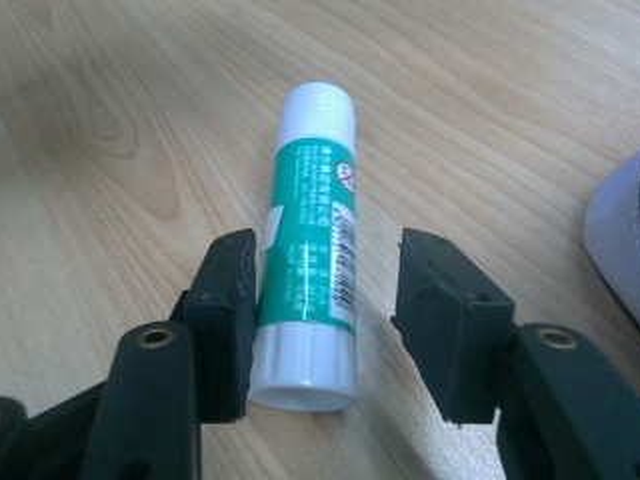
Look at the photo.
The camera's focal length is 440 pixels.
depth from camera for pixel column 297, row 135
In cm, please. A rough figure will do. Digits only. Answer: 13
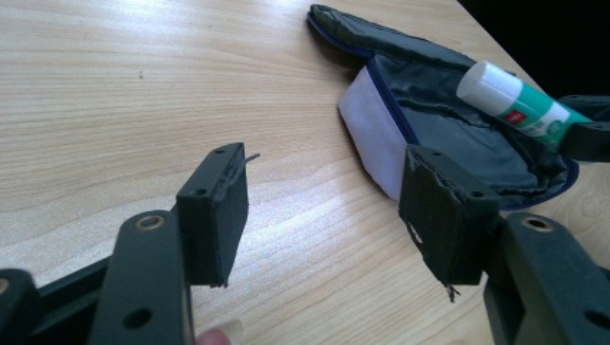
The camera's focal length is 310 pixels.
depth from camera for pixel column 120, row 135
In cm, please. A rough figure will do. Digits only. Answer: 15
